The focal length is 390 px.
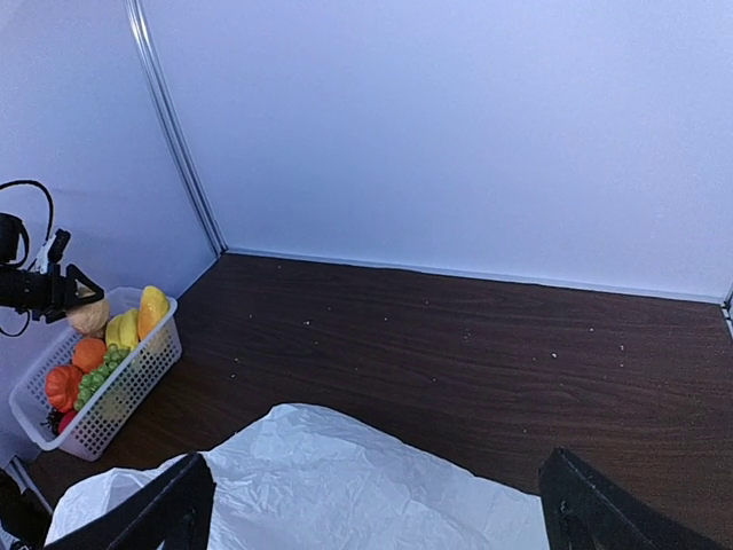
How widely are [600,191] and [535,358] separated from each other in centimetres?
28.1

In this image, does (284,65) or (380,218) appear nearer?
(284,65)

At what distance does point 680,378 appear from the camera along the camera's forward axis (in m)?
0.42

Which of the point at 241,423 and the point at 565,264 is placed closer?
the point at 241,423

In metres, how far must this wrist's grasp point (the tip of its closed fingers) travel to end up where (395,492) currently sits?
0.17

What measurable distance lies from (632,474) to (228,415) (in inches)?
21.91

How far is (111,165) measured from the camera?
0.68 metres

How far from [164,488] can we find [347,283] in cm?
67.9

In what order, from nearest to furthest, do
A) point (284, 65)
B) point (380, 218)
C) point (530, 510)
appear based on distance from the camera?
point (530, 510), point (284, 65), point (380, 218)

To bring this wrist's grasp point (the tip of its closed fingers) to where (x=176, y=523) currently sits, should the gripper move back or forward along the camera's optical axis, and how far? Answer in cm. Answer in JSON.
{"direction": "back", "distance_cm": 2.0}

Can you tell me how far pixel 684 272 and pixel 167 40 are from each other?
1.12 m

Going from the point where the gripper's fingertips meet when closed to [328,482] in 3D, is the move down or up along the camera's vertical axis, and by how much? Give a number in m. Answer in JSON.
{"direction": "down", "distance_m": 0.082}

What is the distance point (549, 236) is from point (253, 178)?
606mm

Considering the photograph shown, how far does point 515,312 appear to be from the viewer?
0.60m

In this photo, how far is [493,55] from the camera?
19.09 inches

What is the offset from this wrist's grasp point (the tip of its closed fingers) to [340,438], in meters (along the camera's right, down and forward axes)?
(-0.025, 0.070, 0.182)

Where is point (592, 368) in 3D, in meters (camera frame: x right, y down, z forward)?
(0.314, 0.136, 0.481)

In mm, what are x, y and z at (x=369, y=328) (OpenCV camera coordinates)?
(-5, 92, 639)

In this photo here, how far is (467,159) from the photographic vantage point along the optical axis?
60.0 cm

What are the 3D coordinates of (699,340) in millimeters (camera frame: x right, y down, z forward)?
(521, 109, 459)

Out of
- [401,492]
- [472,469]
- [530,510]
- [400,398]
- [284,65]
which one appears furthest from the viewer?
[284,65]

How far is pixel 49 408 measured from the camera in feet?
1.75

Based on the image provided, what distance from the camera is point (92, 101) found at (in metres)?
0.60

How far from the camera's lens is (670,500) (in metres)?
0.30

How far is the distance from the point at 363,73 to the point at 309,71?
4.02 inches

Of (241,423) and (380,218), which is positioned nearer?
(241,423)

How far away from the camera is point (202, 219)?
0.93 meters
